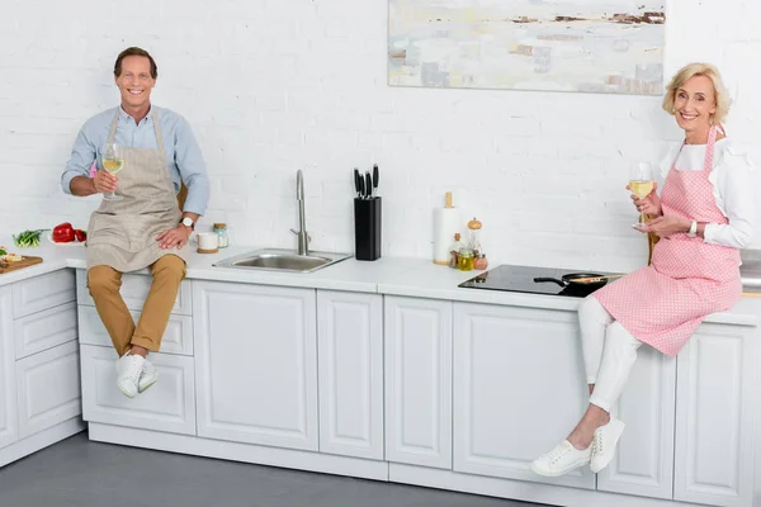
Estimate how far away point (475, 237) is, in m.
4.77
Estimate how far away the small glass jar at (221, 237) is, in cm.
519.5
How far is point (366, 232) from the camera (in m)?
4.89
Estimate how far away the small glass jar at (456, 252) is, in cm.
477.0
